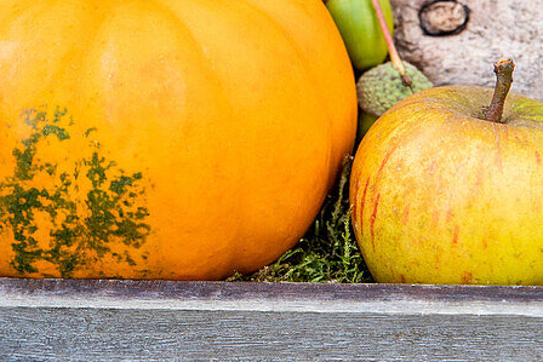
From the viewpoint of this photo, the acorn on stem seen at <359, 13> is 55.1 centimeters away.
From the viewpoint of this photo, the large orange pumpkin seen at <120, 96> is 48.6 centimeters away.
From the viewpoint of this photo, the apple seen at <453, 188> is 48.2 centimeters away.
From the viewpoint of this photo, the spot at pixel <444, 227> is 48.5 centimeters away.
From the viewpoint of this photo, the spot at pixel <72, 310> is 48.2 centimeters away.
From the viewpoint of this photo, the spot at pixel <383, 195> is 49.5 centimeters away.
